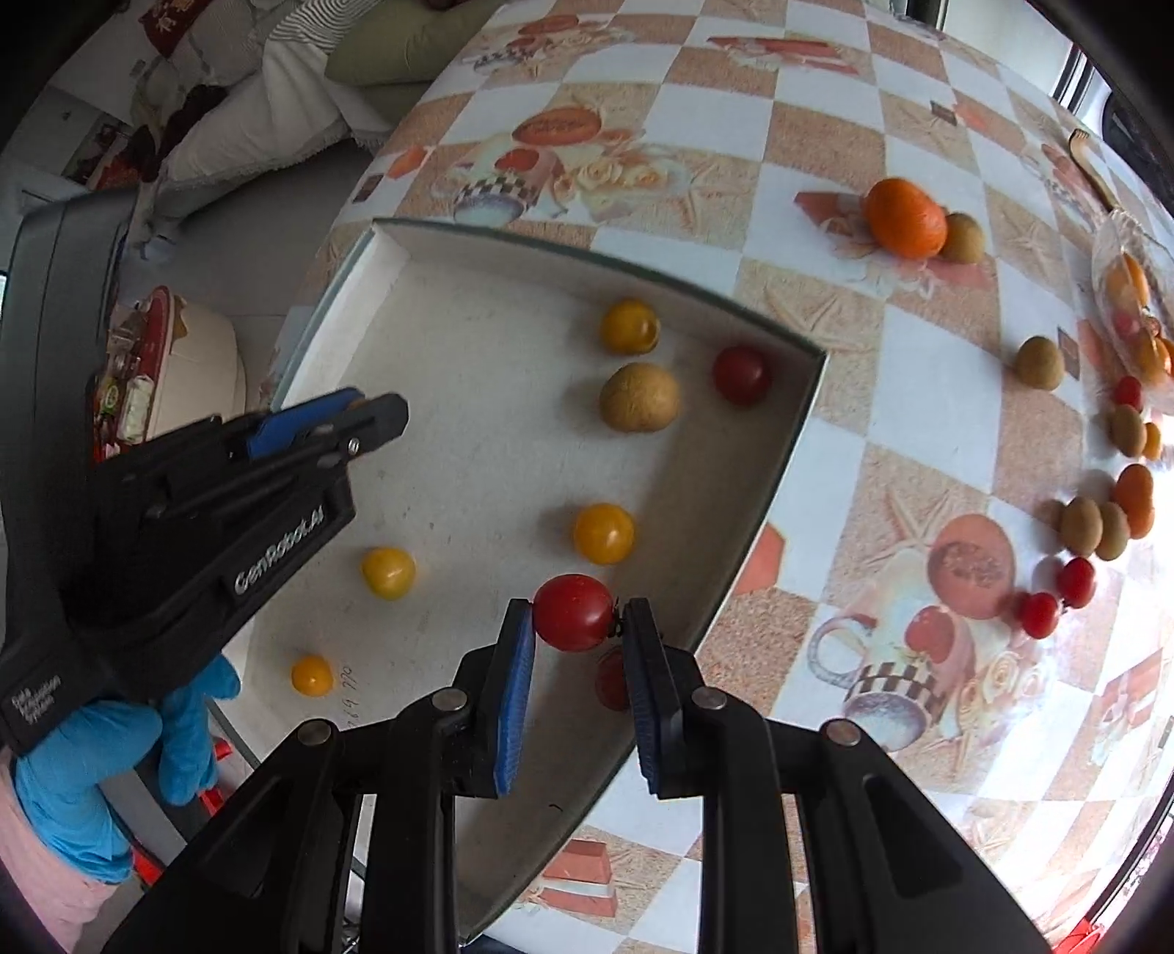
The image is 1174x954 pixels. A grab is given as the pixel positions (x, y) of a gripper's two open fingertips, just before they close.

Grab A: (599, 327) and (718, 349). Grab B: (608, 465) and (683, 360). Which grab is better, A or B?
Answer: B

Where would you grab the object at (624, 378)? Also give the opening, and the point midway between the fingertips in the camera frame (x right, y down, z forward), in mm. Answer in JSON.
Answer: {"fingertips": [[582, 395], [709, 429]], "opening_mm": 49, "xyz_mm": [24, -32, 160]}

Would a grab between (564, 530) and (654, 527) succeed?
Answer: Yes

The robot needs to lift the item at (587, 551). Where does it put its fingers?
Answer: [[552, 534], [667, 537]]

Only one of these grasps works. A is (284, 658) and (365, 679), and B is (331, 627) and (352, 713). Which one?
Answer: A

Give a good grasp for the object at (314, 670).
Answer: [[309, 633], [335, 715]]

